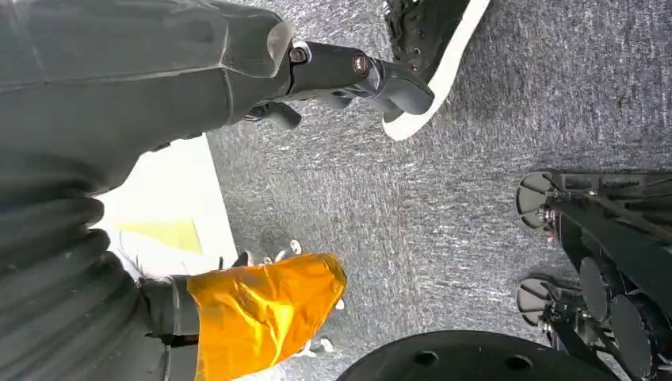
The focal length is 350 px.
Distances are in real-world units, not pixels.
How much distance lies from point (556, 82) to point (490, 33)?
0.136 meters

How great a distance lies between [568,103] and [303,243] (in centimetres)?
66.8

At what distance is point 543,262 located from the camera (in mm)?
599

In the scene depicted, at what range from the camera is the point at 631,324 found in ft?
0.829

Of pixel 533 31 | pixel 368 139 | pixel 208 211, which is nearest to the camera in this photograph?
pixel 533 31

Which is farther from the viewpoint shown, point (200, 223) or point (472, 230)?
point (200, 223)

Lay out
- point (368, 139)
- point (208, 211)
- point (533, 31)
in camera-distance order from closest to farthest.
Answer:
1. point (533, 31)
2. point (368, 139)
3. point (208, 211)

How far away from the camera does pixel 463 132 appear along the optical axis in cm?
64.4

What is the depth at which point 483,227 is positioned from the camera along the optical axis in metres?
0.650

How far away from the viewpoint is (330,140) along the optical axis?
2.698ft

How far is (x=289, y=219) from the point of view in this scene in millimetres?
955

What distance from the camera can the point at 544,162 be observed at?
22.62 inches

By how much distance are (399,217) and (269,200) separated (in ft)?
1.327

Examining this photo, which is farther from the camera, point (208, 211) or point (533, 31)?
point (208, 211)

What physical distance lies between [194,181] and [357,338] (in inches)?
28.20

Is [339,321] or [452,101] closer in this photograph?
[452,101]

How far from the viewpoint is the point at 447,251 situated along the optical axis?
27.57 inches

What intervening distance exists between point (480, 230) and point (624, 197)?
0.225 metres

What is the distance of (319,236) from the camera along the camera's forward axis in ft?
2.960

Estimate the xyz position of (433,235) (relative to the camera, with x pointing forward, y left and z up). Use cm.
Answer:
(71.4, -20.2, -9.2)

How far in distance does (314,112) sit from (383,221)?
1.015 ft

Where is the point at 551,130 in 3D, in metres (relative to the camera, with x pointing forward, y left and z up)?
(0.560, -0.354, 0.099)

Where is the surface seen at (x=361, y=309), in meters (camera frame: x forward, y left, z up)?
(0.861, -0.065, -0.297)
